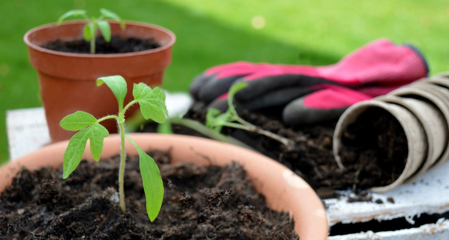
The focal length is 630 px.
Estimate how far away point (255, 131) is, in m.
0.491
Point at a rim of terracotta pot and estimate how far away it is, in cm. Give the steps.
Location: (100, 55)
Opposite edges: (23, 40), (175, 40)
Size in pixels = 175 - 23 = 152 px
Physical size: about 11.6 cm
Distance from the camera = focal length * physical size / size in pixels = 630 * 11.6 / 152 = 48.1 cm
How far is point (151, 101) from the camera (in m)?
0.328
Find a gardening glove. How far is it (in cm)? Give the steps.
Location: (314, 82)
Opposite edges: (193, 97), (427, 68)
Size in pixels = sqrt((427 - 193)^2 + (97 - 68)^2) = 236 px
Physical size: about 20.4 cm
Distance from the camera = focal length * physical size / size in pixels = 630 * 20.4 / 236 = 54.5 cm
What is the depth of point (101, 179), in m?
0.391
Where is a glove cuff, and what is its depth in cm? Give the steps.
Location: (419, 55)
Opposite edges: (409, 43), (429, 70)
Size in pixels = sqrt((429 - 409)^2 + (70 - 43)^2) = 34 px
Physical size: about 3.0 cm
Distance from the camera = focal length * physical size / size in pixels = 630 * 3.0 / 34 = 55.6 cm
